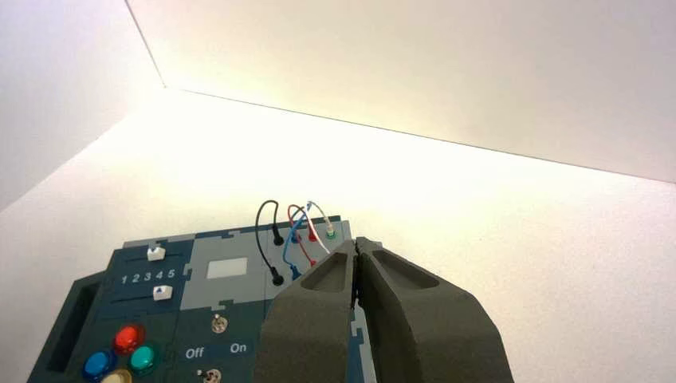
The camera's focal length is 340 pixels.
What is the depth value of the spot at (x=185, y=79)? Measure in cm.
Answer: Somewhere near 85.6 cm.
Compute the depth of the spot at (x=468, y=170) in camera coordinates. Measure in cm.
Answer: Its depth is about 61.0 cm.
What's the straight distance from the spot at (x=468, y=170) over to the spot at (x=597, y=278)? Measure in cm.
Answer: Roughly 24.8 cm in a straight line.
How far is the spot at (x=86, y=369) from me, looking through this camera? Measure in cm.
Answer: It's 34.5 cm away.
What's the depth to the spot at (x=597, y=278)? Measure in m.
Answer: Looks like 0.457 m.
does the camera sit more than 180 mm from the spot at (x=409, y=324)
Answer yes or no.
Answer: no
